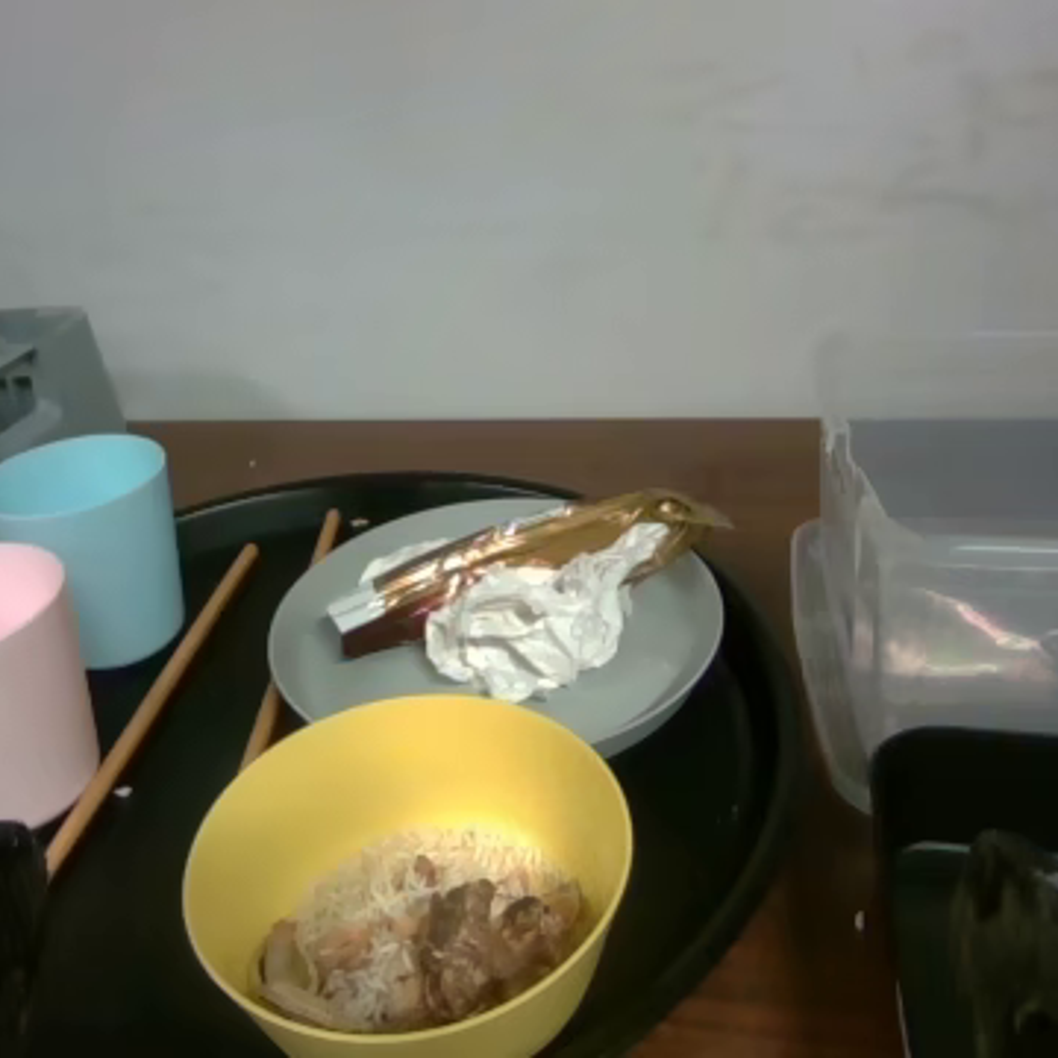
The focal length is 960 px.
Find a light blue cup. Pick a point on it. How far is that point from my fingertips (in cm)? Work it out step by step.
Where the fingertips would meet: pixel (491, 876), depth ≈ 9.5 cm
Light blue cup: pixel (95, 530), depth ≈ 37.8 cm
Forward = object depth − fingertip depth = 37.8 − 9.5 = 28.3 cm
Right of the fingertips ≈ -15.8 cm
Down from the fingertips ≈ -3.3 cm
Total distance = √(forward² + right² + down²) = √(28.3² + (-15.8)² + (-3.3)²) = 32.6 cm
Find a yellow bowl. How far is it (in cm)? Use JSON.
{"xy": [415, 762], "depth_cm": 30.7}
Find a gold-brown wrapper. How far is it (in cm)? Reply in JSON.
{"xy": [380, 615], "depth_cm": 39.5}
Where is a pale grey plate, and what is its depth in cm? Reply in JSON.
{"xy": [615, 703], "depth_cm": 37.0}
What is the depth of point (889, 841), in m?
0.29
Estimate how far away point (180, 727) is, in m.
0.38
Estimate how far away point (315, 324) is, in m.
0.64
